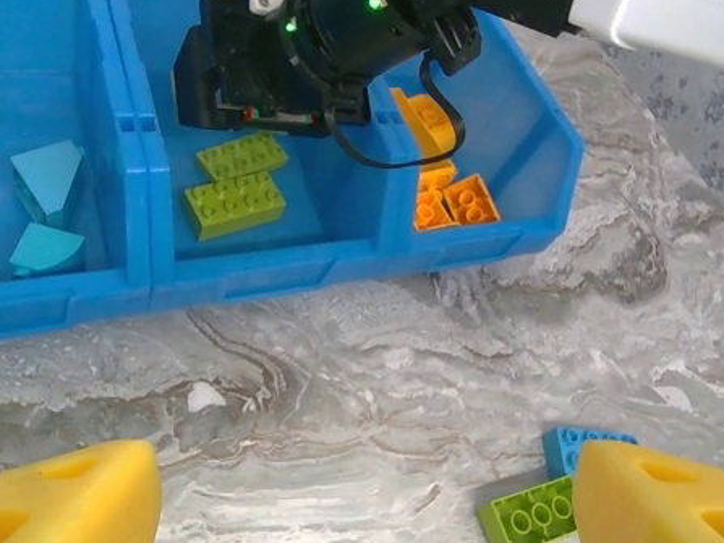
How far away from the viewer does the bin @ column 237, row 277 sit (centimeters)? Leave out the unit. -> 37.1
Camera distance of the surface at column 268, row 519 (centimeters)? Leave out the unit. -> 35.5
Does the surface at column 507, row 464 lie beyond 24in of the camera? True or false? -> False.
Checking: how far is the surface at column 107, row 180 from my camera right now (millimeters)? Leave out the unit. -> 360
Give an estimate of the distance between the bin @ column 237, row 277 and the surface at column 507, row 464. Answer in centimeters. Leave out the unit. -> 21.4
